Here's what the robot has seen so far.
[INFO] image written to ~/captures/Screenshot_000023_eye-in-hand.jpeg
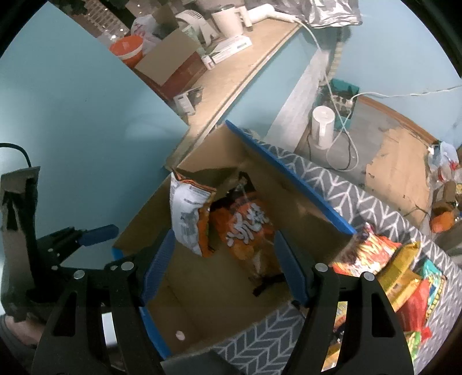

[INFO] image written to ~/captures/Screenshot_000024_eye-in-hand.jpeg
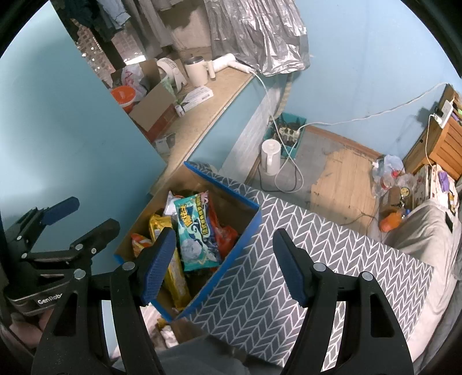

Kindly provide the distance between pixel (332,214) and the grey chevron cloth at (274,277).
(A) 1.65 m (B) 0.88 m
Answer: B
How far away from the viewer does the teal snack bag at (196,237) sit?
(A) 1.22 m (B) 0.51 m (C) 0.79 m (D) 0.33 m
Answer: D
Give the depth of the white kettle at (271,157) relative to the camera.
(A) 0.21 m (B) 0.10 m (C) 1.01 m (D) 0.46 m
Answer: C
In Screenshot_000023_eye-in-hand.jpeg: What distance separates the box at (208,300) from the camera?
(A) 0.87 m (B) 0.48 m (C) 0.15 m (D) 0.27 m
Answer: D
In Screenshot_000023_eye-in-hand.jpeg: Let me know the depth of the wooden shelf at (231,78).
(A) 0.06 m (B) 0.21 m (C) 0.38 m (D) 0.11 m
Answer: C
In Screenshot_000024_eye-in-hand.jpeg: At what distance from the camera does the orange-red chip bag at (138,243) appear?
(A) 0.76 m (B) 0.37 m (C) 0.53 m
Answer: B
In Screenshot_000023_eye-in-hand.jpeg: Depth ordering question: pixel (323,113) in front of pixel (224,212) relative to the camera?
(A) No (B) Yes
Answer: A
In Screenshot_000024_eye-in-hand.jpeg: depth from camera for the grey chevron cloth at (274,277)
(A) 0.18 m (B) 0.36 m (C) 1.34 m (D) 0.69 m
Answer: B
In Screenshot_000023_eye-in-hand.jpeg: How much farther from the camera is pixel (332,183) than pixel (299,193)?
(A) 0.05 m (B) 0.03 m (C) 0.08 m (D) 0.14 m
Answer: A
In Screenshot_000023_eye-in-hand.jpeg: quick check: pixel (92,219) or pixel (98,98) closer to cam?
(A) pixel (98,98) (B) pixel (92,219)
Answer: A
